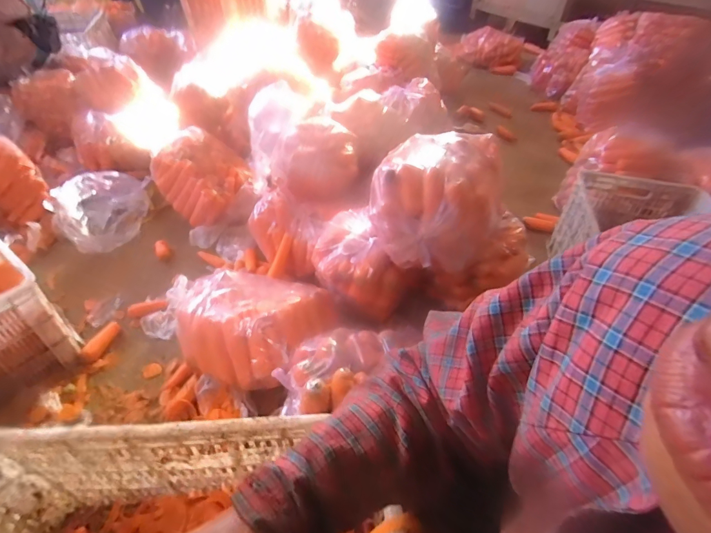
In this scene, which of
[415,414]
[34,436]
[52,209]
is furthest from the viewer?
[52,209]

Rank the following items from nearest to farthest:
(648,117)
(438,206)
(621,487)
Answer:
(621,487) → (438,206) → (648,117)

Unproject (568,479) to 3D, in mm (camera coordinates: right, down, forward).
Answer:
(124, 124, 227)

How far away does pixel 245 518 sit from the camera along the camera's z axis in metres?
0.27

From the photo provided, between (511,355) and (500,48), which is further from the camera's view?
(500,48)

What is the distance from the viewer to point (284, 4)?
242.1 centimetres

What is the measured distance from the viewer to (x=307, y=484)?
0.29m

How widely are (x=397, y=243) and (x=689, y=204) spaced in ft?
3.01

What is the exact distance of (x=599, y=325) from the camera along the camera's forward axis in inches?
8.10

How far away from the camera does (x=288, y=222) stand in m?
1.15

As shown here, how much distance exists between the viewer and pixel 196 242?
1.23 meters

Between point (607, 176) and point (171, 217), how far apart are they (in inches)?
53.06

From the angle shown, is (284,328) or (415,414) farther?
(284,328)

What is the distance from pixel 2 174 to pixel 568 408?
1524 millimetres

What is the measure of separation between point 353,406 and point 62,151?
5.585ft

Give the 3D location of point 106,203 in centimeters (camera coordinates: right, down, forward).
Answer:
(-82.3, -20.8, 129.2)

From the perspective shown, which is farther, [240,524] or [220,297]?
[220,297]

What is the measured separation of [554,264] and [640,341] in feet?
0.30

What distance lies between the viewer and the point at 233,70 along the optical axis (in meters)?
1.50

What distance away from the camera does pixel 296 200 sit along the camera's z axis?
123.7cm

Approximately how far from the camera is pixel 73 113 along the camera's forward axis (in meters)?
1.48

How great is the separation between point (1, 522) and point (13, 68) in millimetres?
1767

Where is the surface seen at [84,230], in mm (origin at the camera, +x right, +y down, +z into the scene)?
(-850, -114, 1226)
